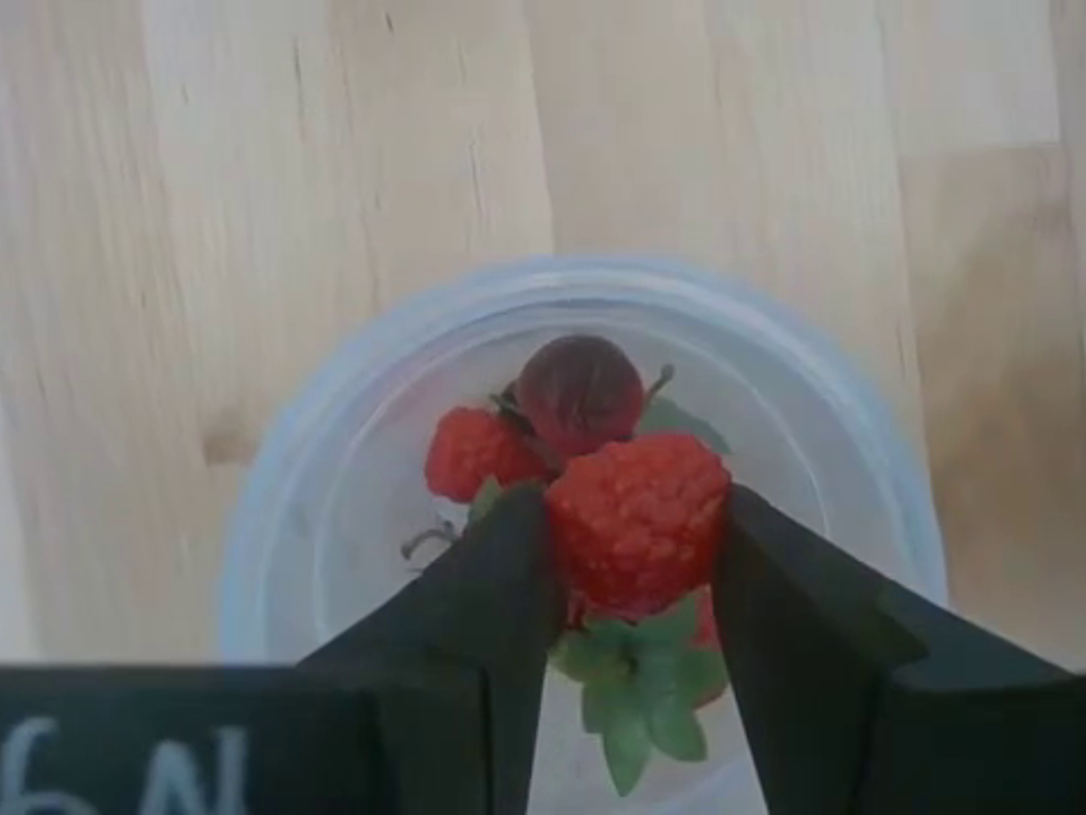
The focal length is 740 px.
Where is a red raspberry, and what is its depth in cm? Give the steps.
Position in the image: (480, 449)
Opposite edges: (426, 465), (522, 437)
Apparent span = sqrt((522 - 426)^2 + (465 - 437)^2) = 100 px
Physical span ≈ 2.1 cm
Depth = focal length * physical span / apparent span = 740 * 2.1 / 100 = 15.5 cm
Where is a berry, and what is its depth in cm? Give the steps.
Position in the image: (580, 385)
Opposite edges: (524, 414), (637, 371)
Apparent span = sqrt((637 - 524)^2 + (414 - 371)^2) = 121 px
Physical span ≈ 2.4 cm
Depth = focal length * physical span / apparent span = 740 * 2.4 / 121 = 14.7 cm
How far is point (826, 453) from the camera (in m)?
0.119
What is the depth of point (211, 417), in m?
0.180
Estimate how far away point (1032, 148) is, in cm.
19.5
